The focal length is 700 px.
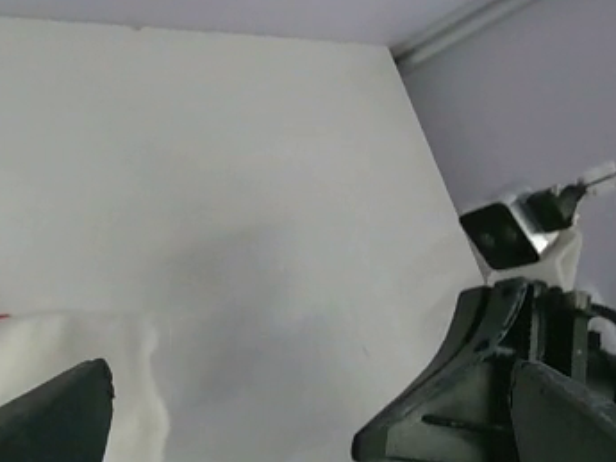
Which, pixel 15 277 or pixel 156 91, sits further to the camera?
pixel 156 91

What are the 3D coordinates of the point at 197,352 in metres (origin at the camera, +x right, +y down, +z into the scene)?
(-0.069, 0.076, 0.433)

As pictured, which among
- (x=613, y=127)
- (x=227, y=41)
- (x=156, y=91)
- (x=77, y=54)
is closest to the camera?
(x=77, y=54)

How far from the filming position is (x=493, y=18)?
806 mm

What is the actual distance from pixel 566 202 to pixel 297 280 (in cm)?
22.8

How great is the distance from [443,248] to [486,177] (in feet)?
0.475

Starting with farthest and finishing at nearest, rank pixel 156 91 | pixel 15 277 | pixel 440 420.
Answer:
1. pixel 156 91
2. pixel 15 277
3. pixel 440 420

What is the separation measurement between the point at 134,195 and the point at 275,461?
19.4cm

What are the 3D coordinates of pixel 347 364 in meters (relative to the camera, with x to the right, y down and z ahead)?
(0.031, 0.106, 0.549)

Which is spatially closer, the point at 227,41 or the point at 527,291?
the point at 527,291

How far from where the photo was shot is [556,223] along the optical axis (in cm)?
37.2

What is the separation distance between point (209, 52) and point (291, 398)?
0.893 feet

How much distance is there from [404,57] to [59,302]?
0.600 meters

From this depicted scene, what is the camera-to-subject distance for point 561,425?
11.6 cm

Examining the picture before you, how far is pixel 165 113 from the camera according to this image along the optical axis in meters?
0.491

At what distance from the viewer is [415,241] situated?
714 mm

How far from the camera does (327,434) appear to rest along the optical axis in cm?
50.1

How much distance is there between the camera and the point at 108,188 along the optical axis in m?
0.426

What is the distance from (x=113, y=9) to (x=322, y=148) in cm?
23.1

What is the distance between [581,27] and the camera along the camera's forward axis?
77.0 centimetres

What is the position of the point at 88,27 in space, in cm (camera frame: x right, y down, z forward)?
(-14.1, -13.0, 46.3)

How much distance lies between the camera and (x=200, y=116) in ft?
1.704

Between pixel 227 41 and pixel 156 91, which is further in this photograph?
pixel 227 41
